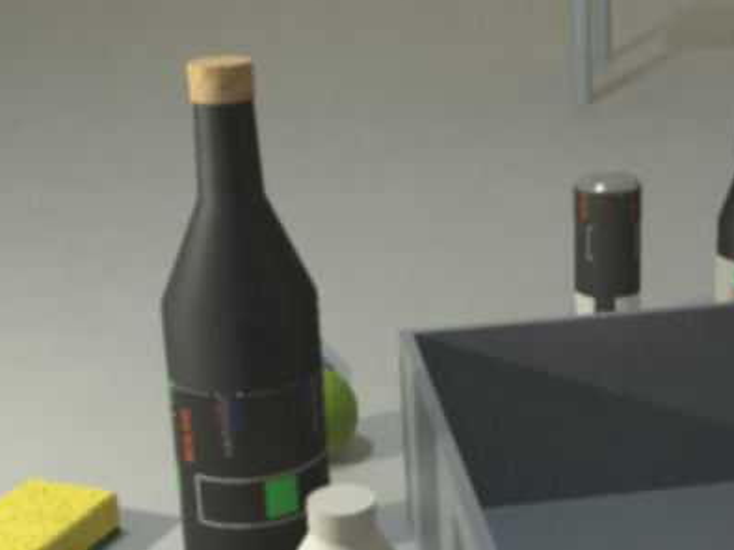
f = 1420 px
camera to the bottle @ (240, 385) distance pls
Answer in a sentence.
Answer:
The camera is separated from the bottle @ (240, 385) by 671 mm.
Camera-to-sponge @ (21, 547) range? Answer in a sentence.
Answer:
Seen from the camera, the sponge @ (21, 547) lies at a depth of 803 mm.
Check: pixel (664, 417) nearer than 1700 mm to camera? Write 1 for yes and 0 for no.
Answer:
1
